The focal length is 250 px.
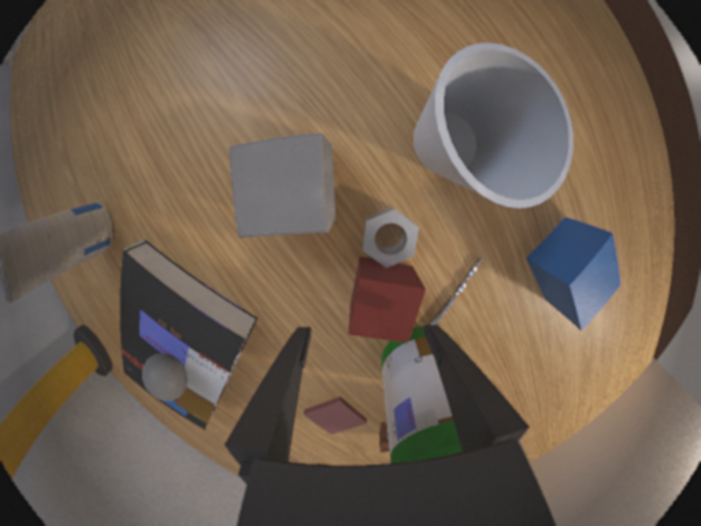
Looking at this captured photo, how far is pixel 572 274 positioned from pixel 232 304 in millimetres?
254

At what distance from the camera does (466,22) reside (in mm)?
107

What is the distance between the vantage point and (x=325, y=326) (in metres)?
0.192

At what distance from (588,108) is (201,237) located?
35.0 cm

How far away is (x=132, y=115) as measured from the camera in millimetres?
132

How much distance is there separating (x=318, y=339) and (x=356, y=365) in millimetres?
42

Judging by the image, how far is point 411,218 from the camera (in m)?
0.161

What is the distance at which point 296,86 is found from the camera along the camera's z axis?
0.436 ft

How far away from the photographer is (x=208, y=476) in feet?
0.965

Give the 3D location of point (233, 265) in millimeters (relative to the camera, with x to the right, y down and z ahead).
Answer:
(-89, 2, 176)

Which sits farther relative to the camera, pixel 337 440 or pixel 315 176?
pixel 337 440

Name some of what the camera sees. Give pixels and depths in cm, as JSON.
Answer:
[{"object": "tile", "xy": [336, 415], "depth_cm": 22.2}, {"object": "ball", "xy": [164, 377], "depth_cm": 14.5}, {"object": "nut", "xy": [397, 248], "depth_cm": 16.0}, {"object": "cup", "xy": [496, 126], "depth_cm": 11.2}, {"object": "cube", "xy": [385, 300], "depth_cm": 13.9}]

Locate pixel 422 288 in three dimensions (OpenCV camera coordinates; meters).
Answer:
(0.041, 0.014, 0.137)

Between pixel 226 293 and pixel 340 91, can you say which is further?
pixel 226 293

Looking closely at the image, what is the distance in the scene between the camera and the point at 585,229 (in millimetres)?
127

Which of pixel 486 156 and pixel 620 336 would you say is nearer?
pixel 486 156

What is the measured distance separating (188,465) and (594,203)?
2.236 ft

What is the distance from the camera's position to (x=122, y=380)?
253mm
